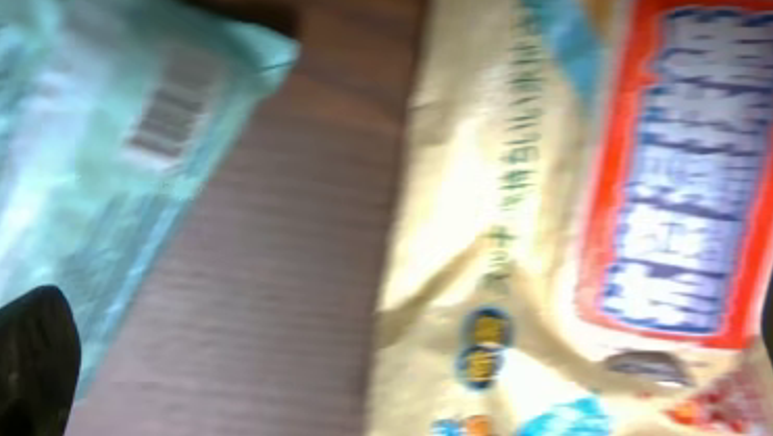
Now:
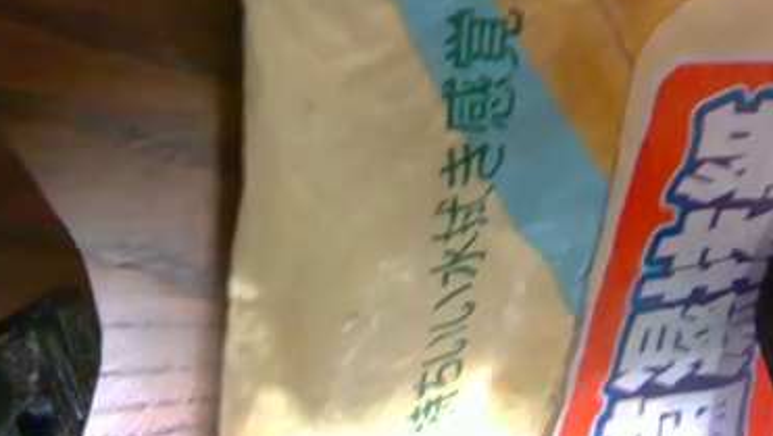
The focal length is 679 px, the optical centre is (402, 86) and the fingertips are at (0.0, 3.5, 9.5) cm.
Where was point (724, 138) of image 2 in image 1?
[691, 37]
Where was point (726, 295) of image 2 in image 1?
[718, 152]
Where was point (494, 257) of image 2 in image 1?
[551, 83]
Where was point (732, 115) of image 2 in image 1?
[693, 23]
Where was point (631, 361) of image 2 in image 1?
[643, 176]
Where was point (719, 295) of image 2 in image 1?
[712, 151]
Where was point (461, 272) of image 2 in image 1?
[531, 87]
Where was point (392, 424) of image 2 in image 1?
[490, 177]
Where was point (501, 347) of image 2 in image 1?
[558, 145]
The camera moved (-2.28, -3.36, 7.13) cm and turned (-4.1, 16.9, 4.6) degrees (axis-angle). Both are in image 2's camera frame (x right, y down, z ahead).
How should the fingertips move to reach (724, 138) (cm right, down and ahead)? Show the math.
Match in image 1: (691, 37)
Lens distortion: small
Without the rotation = (691, 37) rotated by (4.1, -16.9, -4.6) degrees = (470, -21)
Parallax in x = 470 - 724 = -254 px
Pixels from centre = 470 - 402 = 68 px
Depth = (focal length * move right - pixels from centre * move ahead) / parallax = (679 * (-2.28) - 68 * 7.13) / (-254) = (-1548.12 - 484.84) / (-254) = -2032.96 / (-254) = 8.0 cm
Right of the camera = (x - centre x) * depth / focal length = (724 - 402) * 8.0 / 679 = 3.8 cm
Down from the camera = (y - centre y) * depth / focal length = (138 - 86) * 8.0 / 679 = 0.6 cm
From the fingertips = (right, down, depth) - fingertips = (3.8, 0.6, 8.0) - (0.0, 3.5, 9.5) = (3.8, -2.9, -1.5) cm
Would the fingertips close on that exact spot? no
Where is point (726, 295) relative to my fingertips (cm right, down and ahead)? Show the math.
Match in image 1: (718, 152)
Lens distortion: small
Without the rotation = (718, 152) rotated by (4.1, -16.9, -4.6) degrees = (500, 84)
Parallax in x = 500 - 726 = -226 px
Pixels from centre = 500 - 402 = 98 px
Depth = (focal length * move right - pixels from centre * move ahead) / parallax = (679 * (-2.28) - 98 * 7.13) / (-226) = (-1548.12 - 698.74) / (-226) = -2246.86 / (-226) = 9.9 cm
Right of the camera = (x - centre x) * depth / focal length = (726 - 402) * 9.9 / 679 = 4.7 cm
Down from the camera = (y - centre y) * depth / focal length = (295 - 86) * 9.9 / 679 = 3.0 cm
From the fingertips = (right, down, depth) - fingertips = (4.7, 3.0, 9.9) - (0.0, 3.5, 9.5) = (4.7, -0.5, 0.4) cm
Would the fingertips close on that exact spot? maybe
